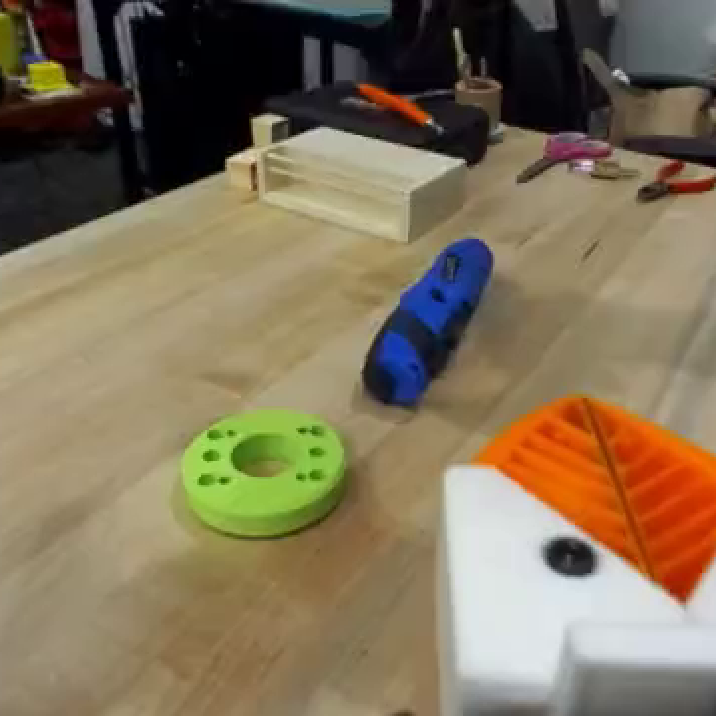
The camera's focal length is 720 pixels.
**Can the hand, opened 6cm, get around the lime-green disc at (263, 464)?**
no

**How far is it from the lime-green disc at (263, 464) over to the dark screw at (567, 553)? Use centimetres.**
Around 31.8cm, point to point.

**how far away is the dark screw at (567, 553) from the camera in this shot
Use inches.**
The dark screw at (567, 553) sits about 4.5in away.

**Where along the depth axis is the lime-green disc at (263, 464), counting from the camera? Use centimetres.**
Around 41.1cm.

